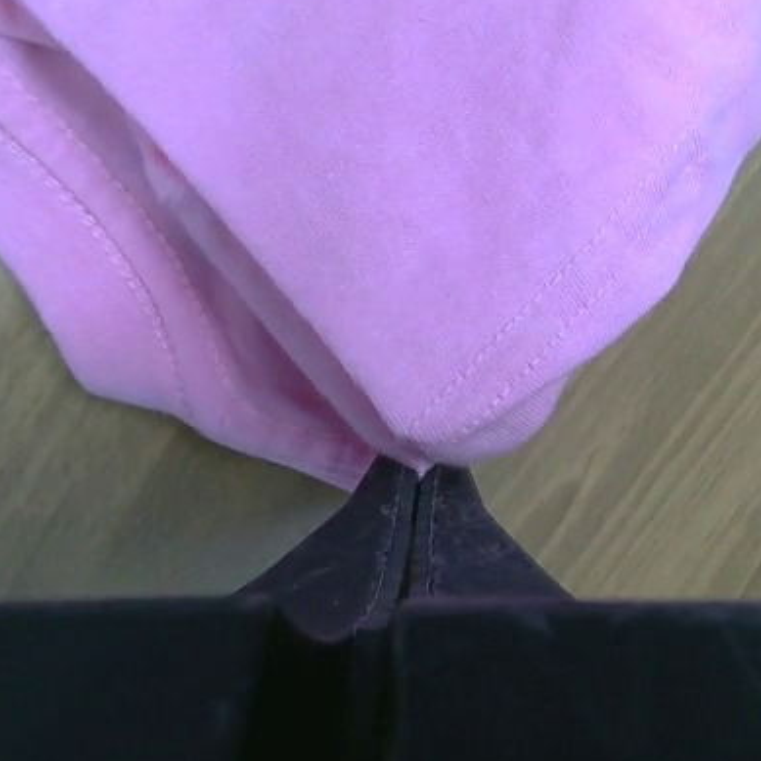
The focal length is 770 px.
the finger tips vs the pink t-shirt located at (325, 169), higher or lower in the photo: lower
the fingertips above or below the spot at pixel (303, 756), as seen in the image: above
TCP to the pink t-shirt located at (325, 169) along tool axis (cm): 1.7
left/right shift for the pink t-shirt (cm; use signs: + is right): -1.4
